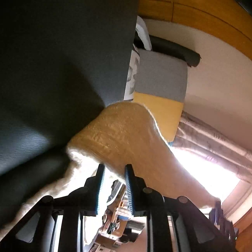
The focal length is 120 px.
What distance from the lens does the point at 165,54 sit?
865 millimetres

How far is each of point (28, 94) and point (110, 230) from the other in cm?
223.1

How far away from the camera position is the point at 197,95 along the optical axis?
3.590 ft

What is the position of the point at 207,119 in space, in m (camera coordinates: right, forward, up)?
(0.931, 1.120, 0.095)

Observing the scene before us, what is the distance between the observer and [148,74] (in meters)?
0.90

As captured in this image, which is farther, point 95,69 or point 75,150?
point 95,69

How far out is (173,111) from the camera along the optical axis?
3.242 feet

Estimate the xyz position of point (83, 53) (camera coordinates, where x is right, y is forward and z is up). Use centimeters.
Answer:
(-5.8, 14.0, 10.6)

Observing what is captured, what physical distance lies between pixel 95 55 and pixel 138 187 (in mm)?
200

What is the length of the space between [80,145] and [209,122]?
1417 millimetres

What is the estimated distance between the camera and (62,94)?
125 mm

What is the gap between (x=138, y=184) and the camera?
8.8 centimetres

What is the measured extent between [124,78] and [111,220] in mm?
1636

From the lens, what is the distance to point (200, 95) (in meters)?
1.09

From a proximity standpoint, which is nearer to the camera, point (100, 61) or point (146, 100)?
point (100, 61)

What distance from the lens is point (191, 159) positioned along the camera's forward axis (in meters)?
1.22

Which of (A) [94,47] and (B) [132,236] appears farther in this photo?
(B) [132,236]

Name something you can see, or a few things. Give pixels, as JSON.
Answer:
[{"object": "sweater", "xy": [118, 133]}]
